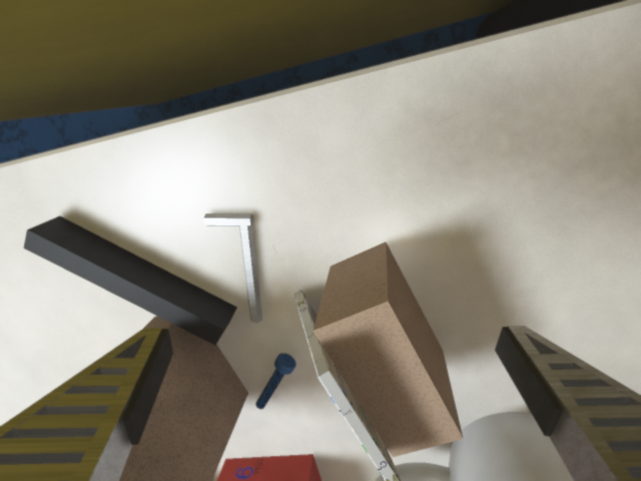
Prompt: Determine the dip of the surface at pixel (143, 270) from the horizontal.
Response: 90 deg

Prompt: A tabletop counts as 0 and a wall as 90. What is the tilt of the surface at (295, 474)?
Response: 90 deg

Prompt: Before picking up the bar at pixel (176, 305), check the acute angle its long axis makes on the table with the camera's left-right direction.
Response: 27 deg

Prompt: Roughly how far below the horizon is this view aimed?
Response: 67 deg

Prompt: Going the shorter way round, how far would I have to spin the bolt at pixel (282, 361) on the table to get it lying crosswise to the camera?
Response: 63 deg

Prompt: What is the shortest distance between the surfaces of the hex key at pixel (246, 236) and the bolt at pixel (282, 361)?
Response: 0.9 inches

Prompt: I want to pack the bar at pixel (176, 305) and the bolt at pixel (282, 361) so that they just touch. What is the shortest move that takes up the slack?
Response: 1.2 inches

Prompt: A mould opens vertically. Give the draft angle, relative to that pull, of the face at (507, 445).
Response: 7 deg

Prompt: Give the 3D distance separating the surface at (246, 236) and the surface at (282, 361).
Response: 2.8 inches

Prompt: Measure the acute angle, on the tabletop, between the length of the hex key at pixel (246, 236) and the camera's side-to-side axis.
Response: 88 deg

